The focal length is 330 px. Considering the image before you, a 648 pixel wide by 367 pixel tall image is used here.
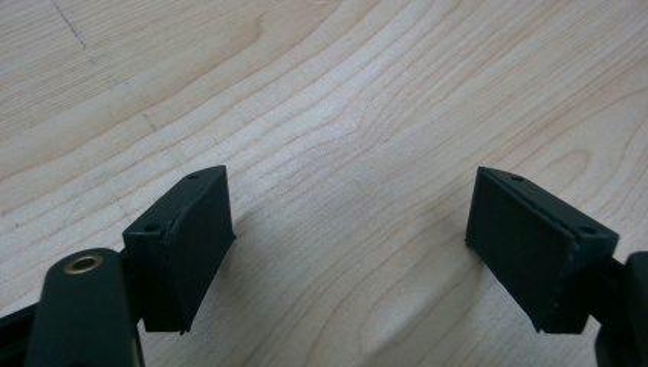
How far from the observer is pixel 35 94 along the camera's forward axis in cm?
12.7

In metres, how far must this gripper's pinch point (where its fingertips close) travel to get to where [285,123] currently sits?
0.036

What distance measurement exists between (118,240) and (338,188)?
7.0cm

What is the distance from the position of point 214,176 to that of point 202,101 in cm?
6.0

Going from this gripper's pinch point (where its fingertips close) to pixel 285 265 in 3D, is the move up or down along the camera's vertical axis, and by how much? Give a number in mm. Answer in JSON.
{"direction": "down", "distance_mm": 22}

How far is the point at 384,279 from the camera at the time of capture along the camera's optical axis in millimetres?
97

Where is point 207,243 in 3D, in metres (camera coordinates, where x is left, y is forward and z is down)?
(0.026, 0.073, 0.013)

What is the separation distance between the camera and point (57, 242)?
0.330 ft

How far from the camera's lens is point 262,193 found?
109mm

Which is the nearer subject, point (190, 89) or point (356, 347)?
point (356, 347)

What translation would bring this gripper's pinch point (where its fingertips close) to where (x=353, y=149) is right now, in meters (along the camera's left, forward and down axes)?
(-0.001, 0.005, -0.014)

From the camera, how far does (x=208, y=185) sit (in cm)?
7.4

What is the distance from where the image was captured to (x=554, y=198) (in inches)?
2.87

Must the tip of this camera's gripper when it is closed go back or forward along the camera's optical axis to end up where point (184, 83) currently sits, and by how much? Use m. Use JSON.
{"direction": "forward", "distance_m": 0.018}

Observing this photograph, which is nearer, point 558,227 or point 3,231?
point 558,227

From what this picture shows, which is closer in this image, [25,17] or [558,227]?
[558,227]

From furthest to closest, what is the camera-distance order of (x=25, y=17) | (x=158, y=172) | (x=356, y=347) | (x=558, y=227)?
(x=25, y=17)
(x=158, y=172)
(x=356, y=347)
(x=558, y=227)

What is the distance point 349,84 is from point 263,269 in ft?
0.253

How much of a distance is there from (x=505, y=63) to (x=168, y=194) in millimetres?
137

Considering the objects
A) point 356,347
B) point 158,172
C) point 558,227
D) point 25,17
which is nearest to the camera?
point 558,227

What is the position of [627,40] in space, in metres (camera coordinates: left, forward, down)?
(-0.131, 0.142, -0.062)

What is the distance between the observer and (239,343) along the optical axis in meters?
0.089

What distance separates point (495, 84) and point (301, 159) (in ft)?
0.273

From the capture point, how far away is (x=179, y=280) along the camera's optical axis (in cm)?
6.1

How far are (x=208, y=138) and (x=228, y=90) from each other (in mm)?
22

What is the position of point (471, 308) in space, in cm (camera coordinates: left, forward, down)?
(-4.2, 9.3, 3.5)

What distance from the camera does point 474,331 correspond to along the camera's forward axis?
0.091 metres
